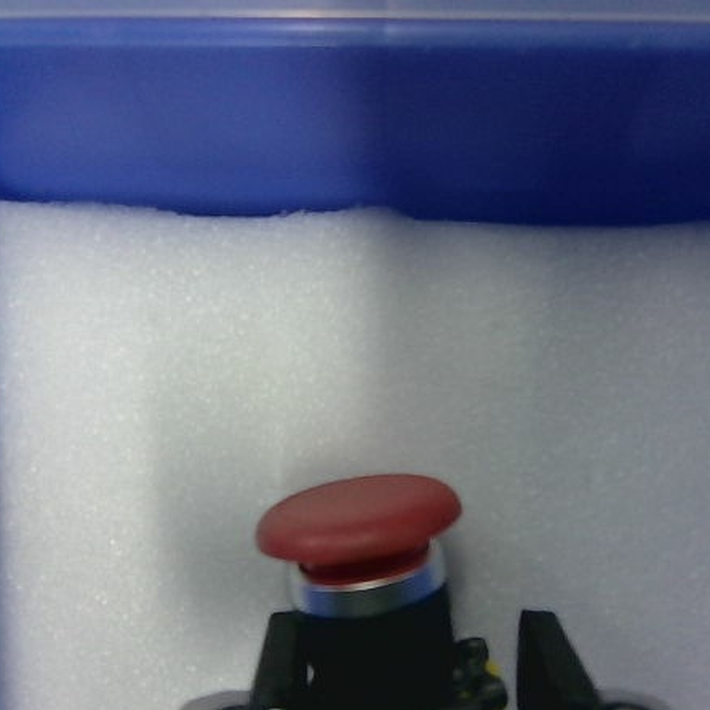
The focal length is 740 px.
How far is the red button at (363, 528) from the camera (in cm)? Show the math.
True span ≈ 3.5 cm
Endpoints: (259, 546), (459, 512)
Span in the image = sqrt((459 - 259)^2 + (546 - 512)^2) = 203 px
Depth = focal length * true span / span in the image = 740 * 3.5 / 203 = 12.8 cm
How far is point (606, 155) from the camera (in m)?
0.139
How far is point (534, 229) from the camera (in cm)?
15.4
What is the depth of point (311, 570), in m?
0.128
